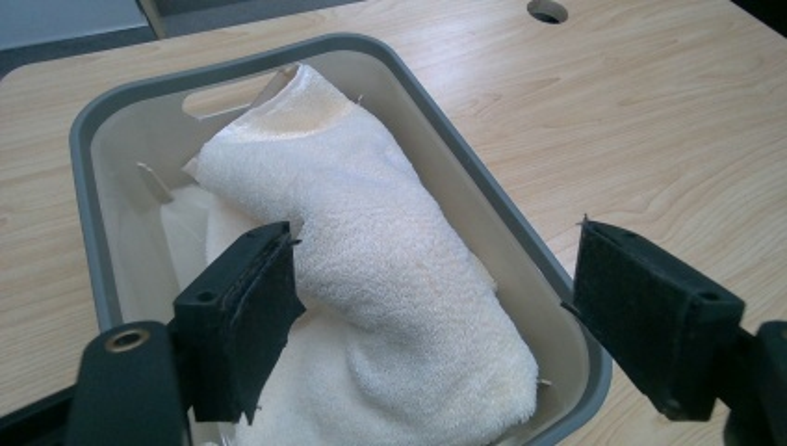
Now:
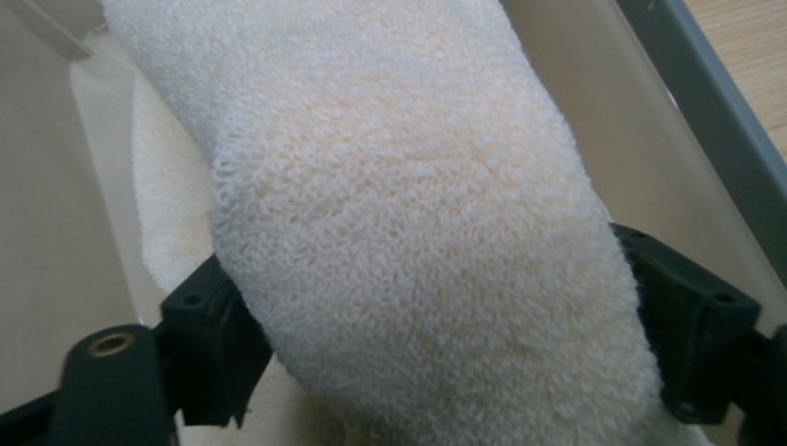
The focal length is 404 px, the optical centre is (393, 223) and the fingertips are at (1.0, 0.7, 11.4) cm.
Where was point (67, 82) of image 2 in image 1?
[158, 215]
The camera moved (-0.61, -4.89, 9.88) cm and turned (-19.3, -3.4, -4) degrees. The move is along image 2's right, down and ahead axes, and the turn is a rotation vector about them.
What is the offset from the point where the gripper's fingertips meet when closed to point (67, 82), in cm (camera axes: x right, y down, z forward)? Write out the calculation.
Match in image 1: (158, 215)
Lens distortion: small
With the camera's turn undone = (158, 215) rotated by (19.3, 3.4, 4) degrees = (180, 58)
Disparity in x = 180 - 67 = 113 px
Pixels from centre = 180 - 393 = -213 px
Depth = (focal length * move right - pixels from centre * move ahead) / disparity = (404 * (-0.61) - (-213) * 9.88) / 113 = (-246.44 - (-2104.44)) / 113 = 1858 / 113 = 16.4 cm
Right of the camera ~ -13.4 cm
Down from the camera ~ -5.8 cm
Offset = (right, down, depth) - fingertips = (-13.4, -5.8, 16.4) - (1.0, 0.7, 11.4) = (-14.4, -6.5, 5.0) cm
Between the fingers? no
